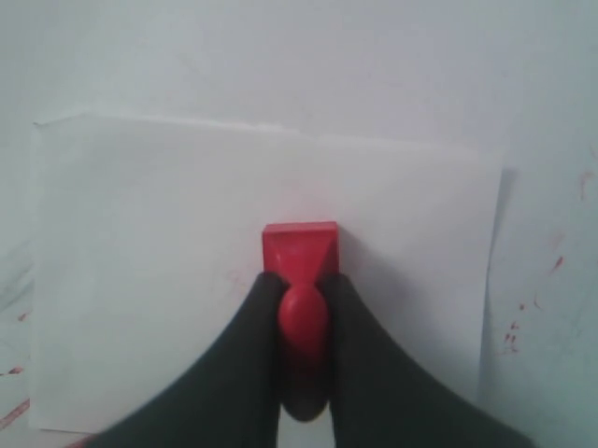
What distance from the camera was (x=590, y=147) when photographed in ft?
0.39

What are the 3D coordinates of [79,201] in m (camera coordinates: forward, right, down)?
(0.126, -0.059, -0.001)

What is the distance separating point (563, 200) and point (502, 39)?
0.04 metres

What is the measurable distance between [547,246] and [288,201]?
6.9cm

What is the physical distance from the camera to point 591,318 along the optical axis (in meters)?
0.12

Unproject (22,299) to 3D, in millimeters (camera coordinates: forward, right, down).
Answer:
(130, -77, 27)

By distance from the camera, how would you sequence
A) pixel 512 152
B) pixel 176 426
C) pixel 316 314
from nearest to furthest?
pixel 176 426, pixel 316 314, pixel 512 152

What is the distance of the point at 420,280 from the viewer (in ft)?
0.41

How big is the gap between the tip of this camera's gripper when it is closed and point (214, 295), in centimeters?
2.7

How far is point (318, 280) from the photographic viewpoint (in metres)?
0.11

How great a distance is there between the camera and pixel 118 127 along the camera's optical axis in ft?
0.41

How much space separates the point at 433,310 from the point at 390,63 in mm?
66

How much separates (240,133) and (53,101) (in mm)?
49

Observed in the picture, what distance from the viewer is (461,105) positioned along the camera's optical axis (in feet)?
0.39

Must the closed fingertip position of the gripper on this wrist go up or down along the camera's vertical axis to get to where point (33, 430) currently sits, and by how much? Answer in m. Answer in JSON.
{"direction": "down", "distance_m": 0.032}

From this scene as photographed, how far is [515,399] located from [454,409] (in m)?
0.08

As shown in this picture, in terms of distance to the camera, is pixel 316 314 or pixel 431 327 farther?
pixel 431 327

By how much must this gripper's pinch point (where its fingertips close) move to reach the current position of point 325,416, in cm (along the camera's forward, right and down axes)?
(0.7, 0.6, 2.5)

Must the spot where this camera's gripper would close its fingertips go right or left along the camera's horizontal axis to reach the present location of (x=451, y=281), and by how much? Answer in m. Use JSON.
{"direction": "right", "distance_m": 0.040}

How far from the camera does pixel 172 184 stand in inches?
4.91

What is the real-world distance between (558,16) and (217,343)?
11.2 centimetres

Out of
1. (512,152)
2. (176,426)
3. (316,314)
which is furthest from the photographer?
(512,152)

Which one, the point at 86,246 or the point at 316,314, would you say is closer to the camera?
the point at 316,314

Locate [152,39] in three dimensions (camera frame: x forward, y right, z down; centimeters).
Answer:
(11.9, -3.7, -4.2)

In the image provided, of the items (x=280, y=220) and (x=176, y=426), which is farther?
(x=280, y=220)

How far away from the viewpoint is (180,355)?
0.422ft

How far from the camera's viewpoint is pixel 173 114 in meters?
0.12
